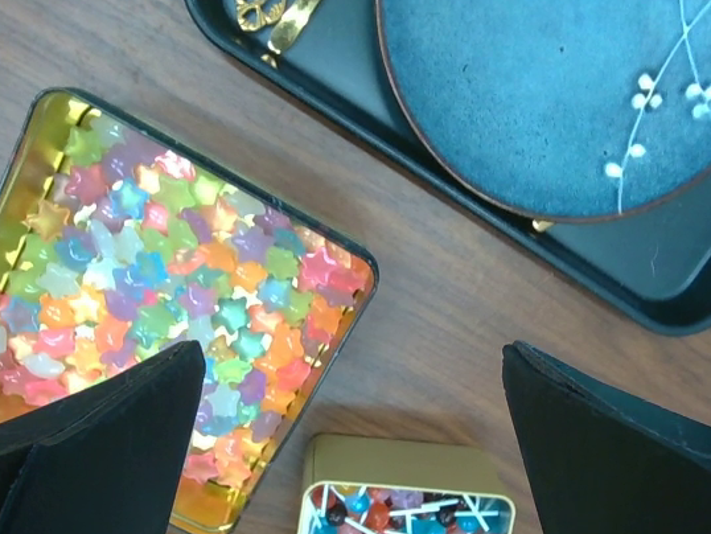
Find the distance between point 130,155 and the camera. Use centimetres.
26.6 cm

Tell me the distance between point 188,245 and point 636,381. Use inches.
11.0 in

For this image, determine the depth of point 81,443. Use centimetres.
8.3 cm

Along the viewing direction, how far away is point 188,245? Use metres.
0.274 m

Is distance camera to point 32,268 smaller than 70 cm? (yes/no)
yes

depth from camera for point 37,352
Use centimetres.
28.0 cm

